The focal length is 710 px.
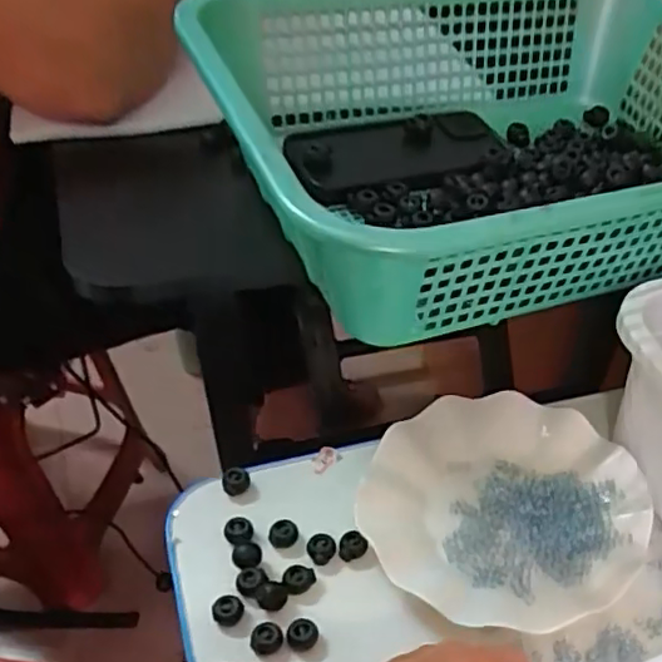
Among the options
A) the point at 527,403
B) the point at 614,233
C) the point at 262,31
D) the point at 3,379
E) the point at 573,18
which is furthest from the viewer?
the point at 3,379

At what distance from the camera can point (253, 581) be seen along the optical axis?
16.40 inches

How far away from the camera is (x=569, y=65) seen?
2.159ft

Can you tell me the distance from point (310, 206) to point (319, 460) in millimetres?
202

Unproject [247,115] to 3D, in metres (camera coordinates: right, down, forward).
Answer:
(-0.038, -0.107, 0.421)

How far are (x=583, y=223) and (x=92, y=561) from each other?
2.975 ft

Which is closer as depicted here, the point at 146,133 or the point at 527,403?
the point at 527,403

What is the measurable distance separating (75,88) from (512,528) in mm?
432

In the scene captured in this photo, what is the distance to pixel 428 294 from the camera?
39.6 centimetres

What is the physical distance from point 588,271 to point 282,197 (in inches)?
7.68

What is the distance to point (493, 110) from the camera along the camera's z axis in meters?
0.653

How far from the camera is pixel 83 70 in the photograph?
1.886 ft

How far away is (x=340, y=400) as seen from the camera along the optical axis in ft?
2.366

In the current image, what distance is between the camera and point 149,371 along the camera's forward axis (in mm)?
1567

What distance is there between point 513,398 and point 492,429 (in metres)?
0.029

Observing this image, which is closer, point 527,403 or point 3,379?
point 527,403

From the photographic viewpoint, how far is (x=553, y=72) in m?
0.659

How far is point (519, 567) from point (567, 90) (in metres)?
0.451

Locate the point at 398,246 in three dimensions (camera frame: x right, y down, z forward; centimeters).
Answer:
(3.4, -3.6, 34.6)

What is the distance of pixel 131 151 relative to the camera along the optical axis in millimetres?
597

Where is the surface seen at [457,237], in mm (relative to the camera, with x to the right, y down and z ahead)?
(63, -42, 350)

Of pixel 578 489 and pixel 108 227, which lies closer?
pixel 578 489

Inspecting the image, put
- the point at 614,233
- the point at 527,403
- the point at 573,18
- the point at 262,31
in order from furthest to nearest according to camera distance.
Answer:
the point at 573,18 > the point at 262,31 > the point at 527,403 > the point at 614,233
